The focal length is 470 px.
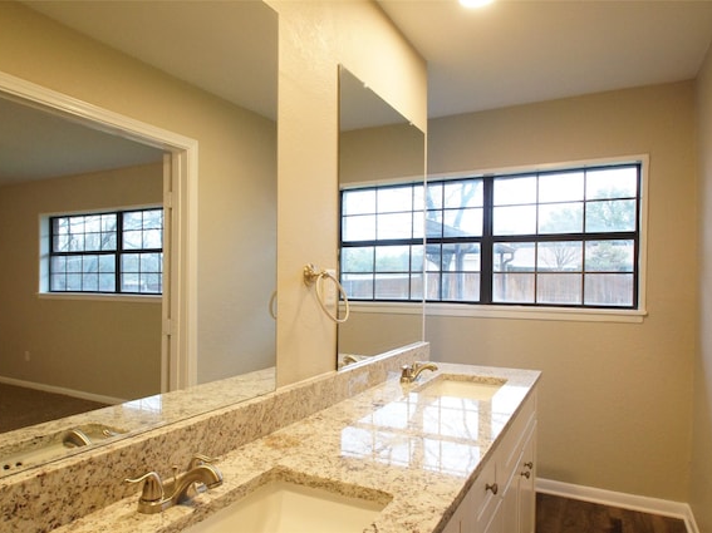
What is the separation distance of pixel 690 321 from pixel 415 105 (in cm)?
214

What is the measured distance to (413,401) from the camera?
182cm

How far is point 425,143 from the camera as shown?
2837 millimetres

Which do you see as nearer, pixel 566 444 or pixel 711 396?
pixel 711 396

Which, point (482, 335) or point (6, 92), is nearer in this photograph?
point (6, 92)

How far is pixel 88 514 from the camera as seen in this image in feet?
2.81

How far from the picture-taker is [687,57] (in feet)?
8.65

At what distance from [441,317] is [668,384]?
58.2 inches

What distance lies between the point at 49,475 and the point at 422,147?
247cm

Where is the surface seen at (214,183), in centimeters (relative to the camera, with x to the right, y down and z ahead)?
(-40, -23, 131)

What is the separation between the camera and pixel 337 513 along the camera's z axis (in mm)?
1081

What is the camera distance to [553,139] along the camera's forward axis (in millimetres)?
3285

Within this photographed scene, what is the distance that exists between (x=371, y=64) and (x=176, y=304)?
145 centimetres

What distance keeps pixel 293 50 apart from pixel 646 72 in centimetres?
236

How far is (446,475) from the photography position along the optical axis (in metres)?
1.11

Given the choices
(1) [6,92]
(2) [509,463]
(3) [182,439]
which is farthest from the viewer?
(2) [509,463]

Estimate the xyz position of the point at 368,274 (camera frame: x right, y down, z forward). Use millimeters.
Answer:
(61, 38, 2329)

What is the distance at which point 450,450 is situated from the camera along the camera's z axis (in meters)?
1.28

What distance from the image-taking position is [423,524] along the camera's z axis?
35.3 inches

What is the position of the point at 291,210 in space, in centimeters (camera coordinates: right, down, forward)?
(-22, -19, 159)

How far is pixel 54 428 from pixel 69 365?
119 millimetres

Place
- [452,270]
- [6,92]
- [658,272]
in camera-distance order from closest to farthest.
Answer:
1. [6,92]
2. [658,272]
3. [452,270]

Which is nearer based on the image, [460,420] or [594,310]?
[460,420]
